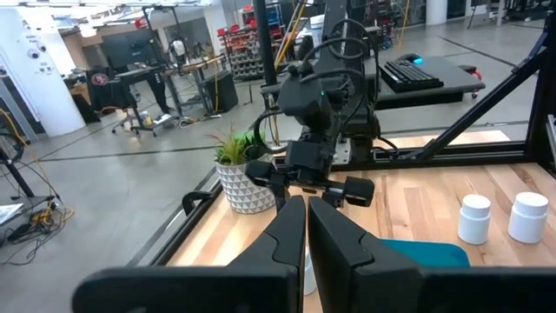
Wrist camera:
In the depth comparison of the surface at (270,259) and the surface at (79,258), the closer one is the surface at (270,259).
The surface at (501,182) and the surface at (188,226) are 67.2cm apart.
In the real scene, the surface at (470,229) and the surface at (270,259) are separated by 49.5cm, point to point.
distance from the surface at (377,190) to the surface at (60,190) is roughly 337.7cm
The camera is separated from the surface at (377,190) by 62.8cm.
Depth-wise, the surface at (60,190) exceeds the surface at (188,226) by 226.6cm.
